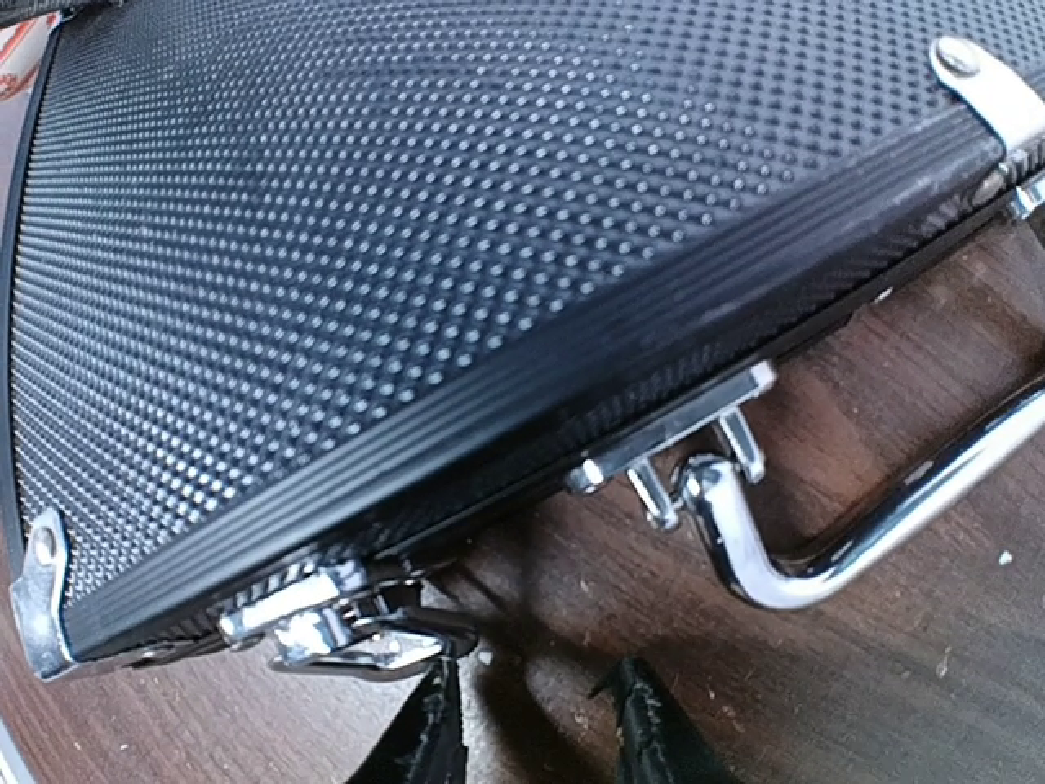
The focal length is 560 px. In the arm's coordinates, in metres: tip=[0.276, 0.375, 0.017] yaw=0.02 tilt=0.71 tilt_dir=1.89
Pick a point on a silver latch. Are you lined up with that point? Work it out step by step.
Silver latch: at (335, 628)
Where the gripper would land if lowered vertically: (546, 678)
Error right in the image: about -0.016 m
Error up in the image: about 0.016 m
Image right, in the arm's axes = (cos(yaw), sin(yaw)) = (cos(0.02), sin(0.02)) = (1.000, 0.020)
Image up, in the arm's axes = (-sin(yaw), cos(yaw)) = (-0.020, 1.000)
Move = error right * image right + error up * image up = -0.016 * (1.000, 0.020) + 0.016 * (-0.020, 1.000) = (-0.016, 0.016) m
New position = tip + move = (0.276, 0.375) + (-0.016, 0.016) = (0.260, 0.391) m
Distance to move = sqrt((-0.016)^2 + 0.016^2) = 0.023 m
Lined up (within 0.02 m)? 0.023 >= 0.02, so no
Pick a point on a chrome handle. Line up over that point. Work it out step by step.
Chrome handle: at (849, 547)
Where the gripper would land if lowered vertically: (546, 678)
Error right in the image: about 0.056 m
Error up in the image: about 0.023 m
Image right, in the arm's axes = (cos(yaw), sin(yaw)) = (cos(0.02), sin(0.02)) = (1.000, 0.020)
Image up, in the arm's axes = (-sin(yaw), cos(yaw)) = (-0.020, 1.000)
Move = error right * image right + error up * image up = 0.056 * (1.000, 0.020) + 0.023 * (-0.020, 1.000) = (0.056, 0.024) m
New position = tip + move = (0.276, 0.375) + (0.056, 0.024) = (0.332, 0.399) m
Distance to move = sqrt(0.056^2 + 0.024^2) = 0.061 m
Lined up to begin with (within 0.02 m)? 0.061 >= 0.02, so no
